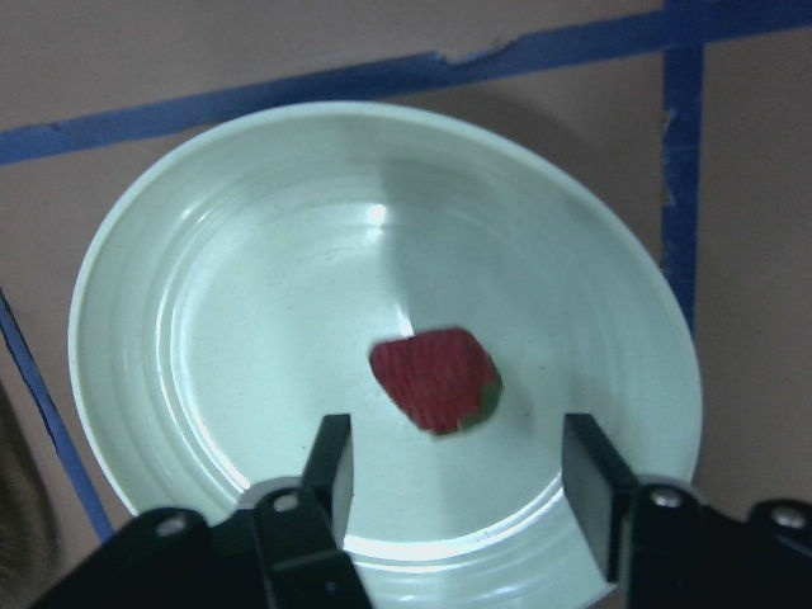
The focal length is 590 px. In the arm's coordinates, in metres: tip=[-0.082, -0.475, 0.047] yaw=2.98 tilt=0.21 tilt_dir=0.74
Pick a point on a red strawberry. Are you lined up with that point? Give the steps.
Red strawberry: pixel (438, 374)
Spot straight below the gripper: (466, 396)
Error right in the image ≈ -0.009 m
Error up in the image ≈ 0.007 m
Image right, in the arm's axes = (cos(yaw), sin(yaw)) = (cos(2.98), sin(2.98)) = (-0.987, 0.161)
Image up, in the arm's axes = (-sin(yaw), cos(yaw)) = (-0.161, -0.987)
Move = error right · image right + error up · image up = -0.009 · (-0.987, 0.161) + 0.007 · (-0.161, -0.987) = (0.008, -0.008) m
New position = tip + move = (-0.082, -0.475) + (0.008, -0.008) = (-0.074, -0.483) m
Length of the move = √(0.008² + (-0.008)²) = 0.011 m
Lined up (within 0.02 m)? 0.011 < 0.02, so yes
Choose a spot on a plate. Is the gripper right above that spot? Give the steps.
Plate: pixel (308, 234)
Spot straight below the gripper: (466, 396)
Error right in the image ≈ -0.049 m
Error up in the image ≈ 0.049 m
Image right, in the arm's axes = (cos(yaw), sin(yaw)) = (cos(2.98), sin(2.98)) = (-0.987, 0.161)
Image up, in the arm's axes = (-sin(yaw), cos(yaw)) = (-0.161, -0.987)
Move = error right · image right + error up · image up = -0.049 · (-0.987, 0.161) + 0.049 · (-0.161, -0.987) = (0.040, -0.056) m
New position = tip + move = (-0.082, -0.475) + (0.040, -0.056) = (-0.042, -0.531) m
Length of the move = √(0.040² + (-0.056)²) = 0.069 m
Lined up (within 0.02 m)? 0.069 ≥ 0.02, so no
